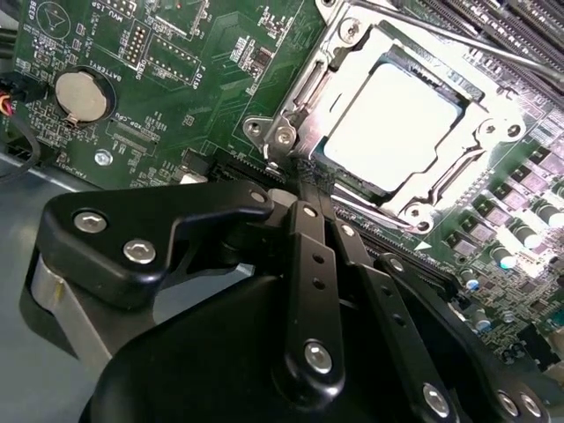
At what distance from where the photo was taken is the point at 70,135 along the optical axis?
0.500 ft

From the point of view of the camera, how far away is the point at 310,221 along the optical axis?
11.1 cm

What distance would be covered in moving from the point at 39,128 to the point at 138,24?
0.215 ft

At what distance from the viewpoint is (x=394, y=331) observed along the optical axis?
0.077m

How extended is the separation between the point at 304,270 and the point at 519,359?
7.92 inches

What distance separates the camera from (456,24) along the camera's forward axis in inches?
4.94

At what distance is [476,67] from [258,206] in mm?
101

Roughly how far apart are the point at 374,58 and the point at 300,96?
0.030 metres

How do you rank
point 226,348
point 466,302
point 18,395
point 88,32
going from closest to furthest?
point 226,348
point 88,32
point 466,302
point 18,395

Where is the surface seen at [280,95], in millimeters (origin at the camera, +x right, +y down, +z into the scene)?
(0, -46, 142)

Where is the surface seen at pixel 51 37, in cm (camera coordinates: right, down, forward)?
(-8.8, -6.6, 13.3)

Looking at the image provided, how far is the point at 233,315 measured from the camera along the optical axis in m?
0.073

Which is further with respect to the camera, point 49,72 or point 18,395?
point 18,395

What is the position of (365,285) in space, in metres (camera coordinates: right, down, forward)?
(0.022, 0.020, 0.093)

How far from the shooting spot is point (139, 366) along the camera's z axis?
55mm

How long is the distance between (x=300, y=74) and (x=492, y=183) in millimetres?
100

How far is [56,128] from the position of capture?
15.1cm

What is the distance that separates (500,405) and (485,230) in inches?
4.20

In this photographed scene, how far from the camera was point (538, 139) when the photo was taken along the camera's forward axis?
0.484 feet

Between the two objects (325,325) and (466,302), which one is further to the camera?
(466,302)

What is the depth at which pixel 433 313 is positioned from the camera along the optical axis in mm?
99

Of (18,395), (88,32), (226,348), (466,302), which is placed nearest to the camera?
(226,348)
